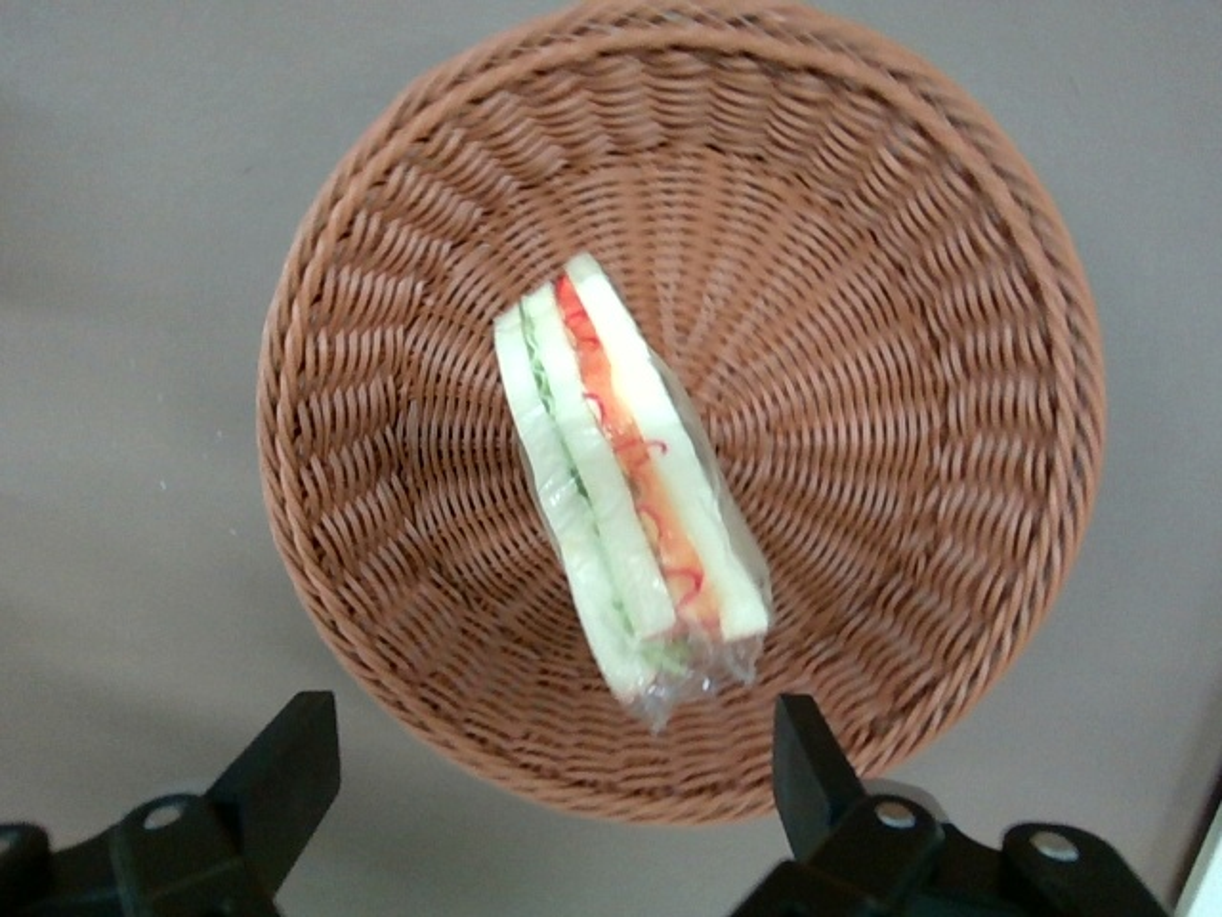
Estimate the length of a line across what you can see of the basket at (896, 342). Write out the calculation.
Real size: about 28.8 cm
Edges: (258, 411), (1102, 411)
Apparent size = 1102 - 258 = 844 px
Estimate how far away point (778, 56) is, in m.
0.227
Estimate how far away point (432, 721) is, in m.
0.284
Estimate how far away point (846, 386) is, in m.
0.287
